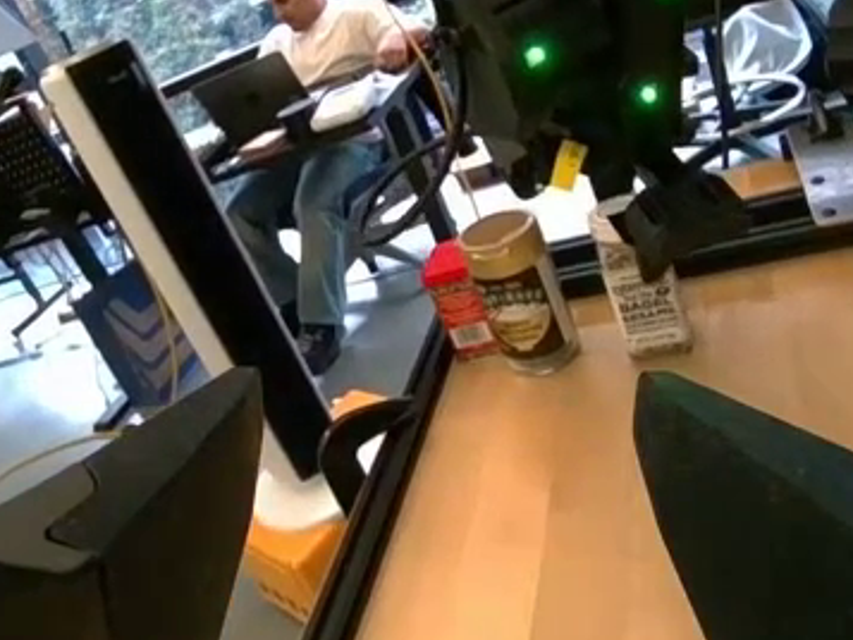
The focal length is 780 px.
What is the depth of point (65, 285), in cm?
389.5
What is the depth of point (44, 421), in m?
3.074
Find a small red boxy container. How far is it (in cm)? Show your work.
Location: (448, 275)
Edge pixels: (435, 251), (479, 354)
Apparent size = √((479 - 435)² + (354 - 251)²) = 112 px
Real size ≈ 8.8 cm
Depth = focal length × real size / apparent size = 780 × 8.8 / 112 = 61.3 cm
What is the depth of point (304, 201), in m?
2.508
